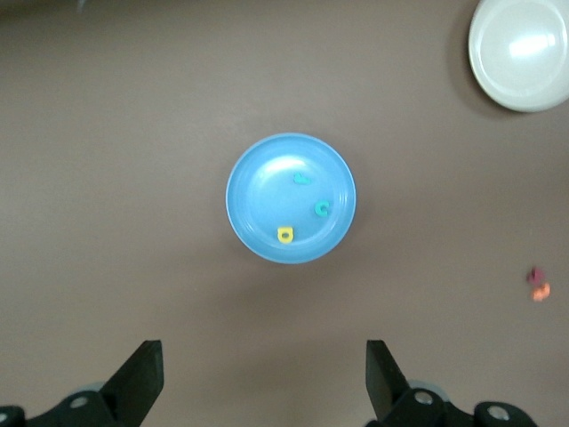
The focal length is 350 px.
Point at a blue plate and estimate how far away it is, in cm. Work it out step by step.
Pixel: (291, 187)
Edges: (226, 198), (356, 198)
Apparent span = 356 - 226 = 130 px
Physical span ≈ 19.8 cm
Distance from the camera = focal length × physical span / apparent span = 350 × 19.8 / 130 = 53.3 cm
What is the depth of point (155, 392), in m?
0.14
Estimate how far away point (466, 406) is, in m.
0.61
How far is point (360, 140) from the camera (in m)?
0.54
